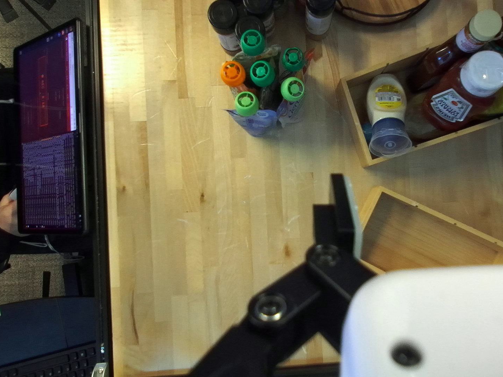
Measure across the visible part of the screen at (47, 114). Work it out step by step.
Physical size: about 34.9 cm
Edges: (45, 35), (51, 230)
Size in the image = sqrt((51 - 45)^2 + (230 - 35)^2) = 195 px
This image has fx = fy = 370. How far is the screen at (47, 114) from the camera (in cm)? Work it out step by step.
Distance = focal length * physical size / size in the image = 370 * 34.9 / 195 = 66.2 cm
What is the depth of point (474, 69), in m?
0.446
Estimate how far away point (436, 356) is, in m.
0.064
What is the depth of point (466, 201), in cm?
64.7
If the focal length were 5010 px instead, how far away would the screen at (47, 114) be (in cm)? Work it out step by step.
Distance = focal length * physical size / size in the image = 5010 * 34.9 / 195 = 896.7 cm
